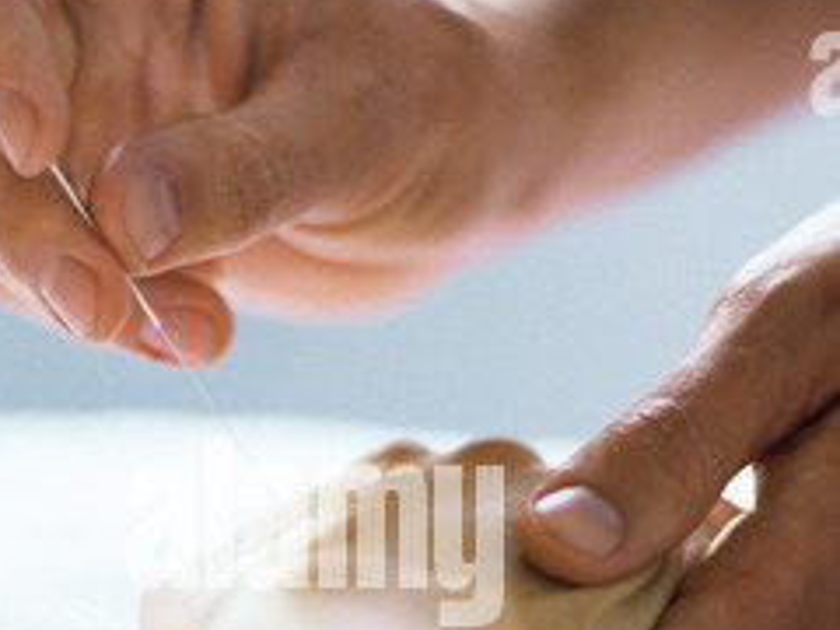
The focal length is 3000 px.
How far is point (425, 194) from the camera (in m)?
0.541
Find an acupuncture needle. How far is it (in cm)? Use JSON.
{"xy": [169, 341], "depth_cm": 47.1}
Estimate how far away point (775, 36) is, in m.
0.596
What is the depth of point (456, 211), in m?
0.551
